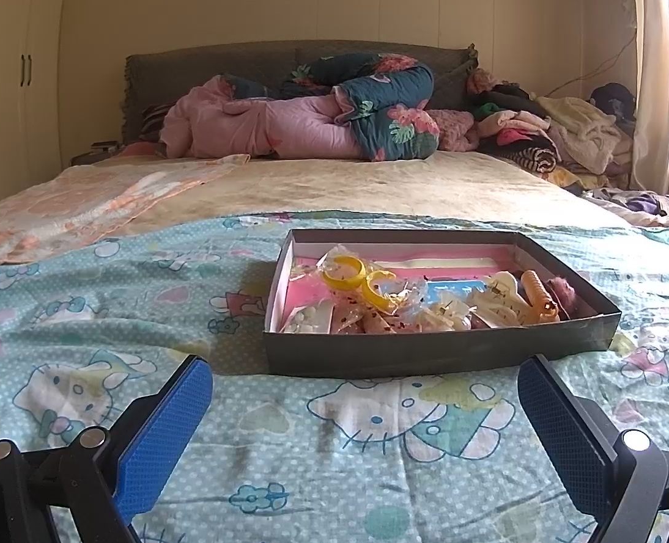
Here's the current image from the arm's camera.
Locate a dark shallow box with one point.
(442, 350)
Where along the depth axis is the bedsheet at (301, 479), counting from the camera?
18 centimeters
